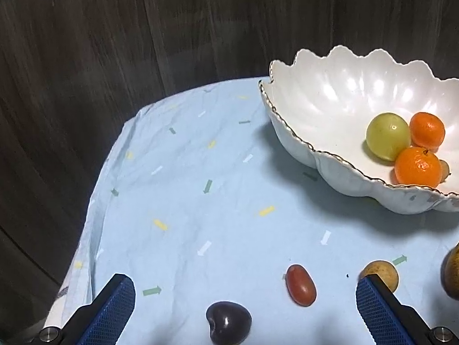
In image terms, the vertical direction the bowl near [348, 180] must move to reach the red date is down.
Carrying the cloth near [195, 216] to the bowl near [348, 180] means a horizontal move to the right in the frame.
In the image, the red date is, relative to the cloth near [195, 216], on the right.
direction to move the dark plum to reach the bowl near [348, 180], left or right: right
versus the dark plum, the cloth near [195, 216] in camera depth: farther
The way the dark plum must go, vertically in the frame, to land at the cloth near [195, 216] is up.
